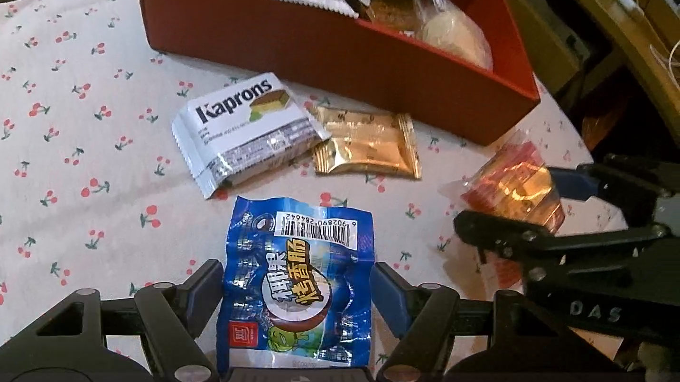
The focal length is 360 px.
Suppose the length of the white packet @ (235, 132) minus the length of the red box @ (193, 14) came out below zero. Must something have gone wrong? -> no
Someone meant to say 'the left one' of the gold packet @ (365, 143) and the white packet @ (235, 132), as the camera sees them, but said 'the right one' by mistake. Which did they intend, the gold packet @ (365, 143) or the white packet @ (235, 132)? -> the white packet
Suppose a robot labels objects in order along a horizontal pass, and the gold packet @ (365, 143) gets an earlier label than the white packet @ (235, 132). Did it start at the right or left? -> right
